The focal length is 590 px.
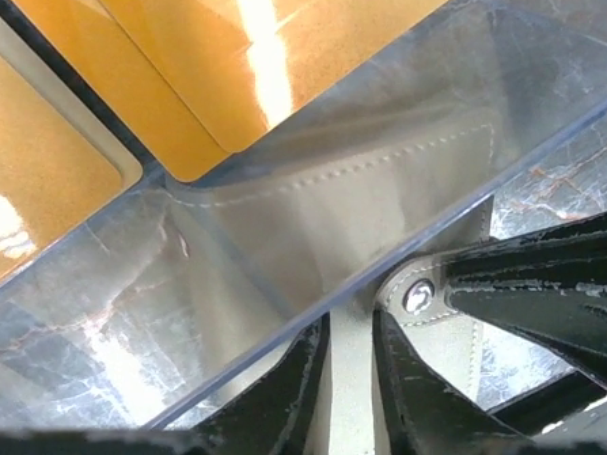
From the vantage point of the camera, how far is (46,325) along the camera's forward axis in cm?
13.8

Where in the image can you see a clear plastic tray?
(535, 76)

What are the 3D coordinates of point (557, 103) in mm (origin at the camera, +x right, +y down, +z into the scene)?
(69, -34, 154)

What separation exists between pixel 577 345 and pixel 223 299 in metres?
0.09

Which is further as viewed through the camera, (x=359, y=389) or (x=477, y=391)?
(x=477, y=391)

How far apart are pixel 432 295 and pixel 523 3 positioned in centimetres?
7.4

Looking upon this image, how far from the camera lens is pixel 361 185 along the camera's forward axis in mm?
137

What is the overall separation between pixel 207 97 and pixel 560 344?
0.10 meters

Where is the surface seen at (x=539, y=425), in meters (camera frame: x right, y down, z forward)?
(0.105, 0.088, 0.248)

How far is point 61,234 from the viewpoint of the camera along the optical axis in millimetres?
120

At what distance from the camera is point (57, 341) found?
0.14 m

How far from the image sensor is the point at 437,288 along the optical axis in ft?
0.49

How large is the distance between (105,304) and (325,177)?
5.9 centimetres

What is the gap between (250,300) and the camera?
14.7 cm

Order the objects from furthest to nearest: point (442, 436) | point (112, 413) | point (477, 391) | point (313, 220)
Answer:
point (477, 391), point (112, 413), point (313, 220), point (442, 436)

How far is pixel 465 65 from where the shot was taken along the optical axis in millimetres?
139

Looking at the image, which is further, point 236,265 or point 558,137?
point 558,137

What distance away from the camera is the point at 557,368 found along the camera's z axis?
8.95 inches

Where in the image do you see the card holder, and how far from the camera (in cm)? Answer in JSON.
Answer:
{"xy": [448, 345], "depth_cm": 17.2}
